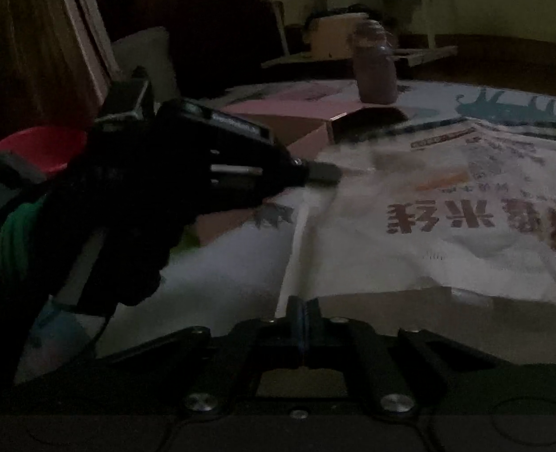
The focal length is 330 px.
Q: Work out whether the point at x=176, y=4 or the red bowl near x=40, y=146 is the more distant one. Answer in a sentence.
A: Of the point at x=176, y=4 and the red bowl near x=40, y=146, the more remote from the camera is the point at x=176, y=4.
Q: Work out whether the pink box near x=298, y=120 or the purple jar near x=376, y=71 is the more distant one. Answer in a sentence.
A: Of the pink box near x=298, y=120 and the purple jar near x=376, y=71, the more remote from the camera is the purple jar.
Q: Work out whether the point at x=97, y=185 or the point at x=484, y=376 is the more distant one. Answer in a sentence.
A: Of the point at x=97, y=185 and the point at x=484, y=376, the more remote from the camera is the point at x=97, y=185.
